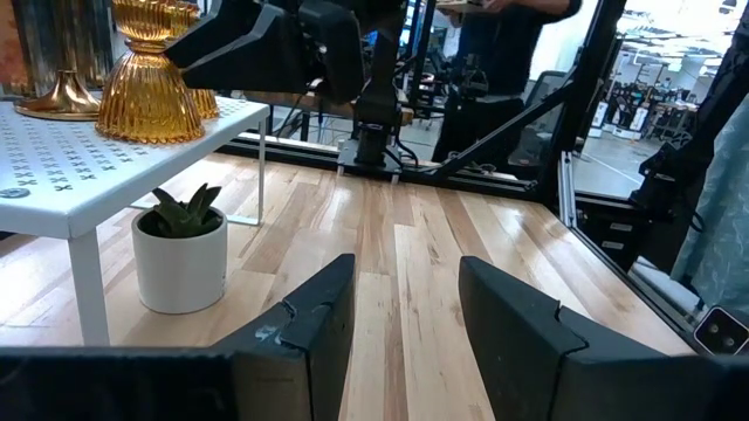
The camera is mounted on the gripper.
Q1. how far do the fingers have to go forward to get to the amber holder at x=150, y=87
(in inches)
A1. 7.0 in.

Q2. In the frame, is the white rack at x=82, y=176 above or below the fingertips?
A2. Above.

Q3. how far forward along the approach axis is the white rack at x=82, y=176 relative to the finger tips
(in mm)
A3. 100 mm.

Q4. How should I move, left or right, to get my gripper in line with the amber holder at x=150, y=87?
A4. Left.

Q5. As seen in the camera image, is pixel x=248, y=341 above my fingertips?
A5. No.

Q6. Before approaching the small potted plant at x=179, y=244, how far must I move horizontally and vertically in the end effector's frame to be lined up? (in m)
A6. 0.174 m to the left; 0.074 m down.

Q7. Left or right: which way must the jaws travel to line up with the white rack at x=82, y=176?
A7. Left.

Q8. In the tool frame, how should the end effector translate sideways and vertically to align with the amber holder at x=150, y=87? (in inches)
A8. 6.6 in to the left; 1.9 in up.

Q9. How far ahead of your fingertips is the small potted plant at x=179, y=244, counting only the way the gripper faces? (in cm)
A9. 18.5 cm.

